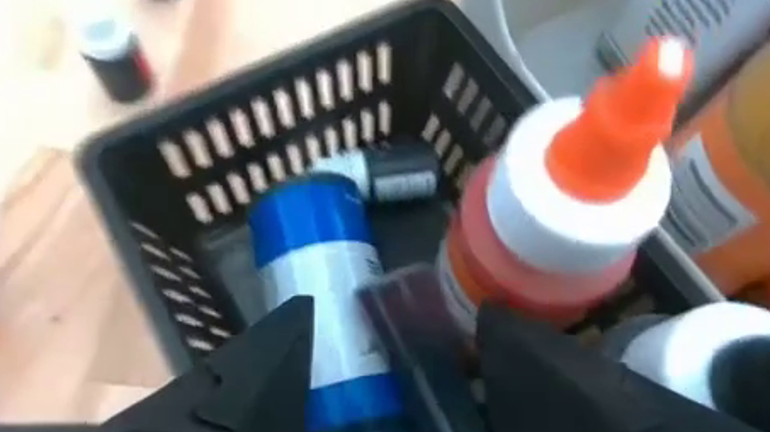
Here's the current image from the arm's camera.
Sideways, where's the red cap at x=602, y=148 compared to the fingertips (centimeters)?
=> 2.5 cm to the right.
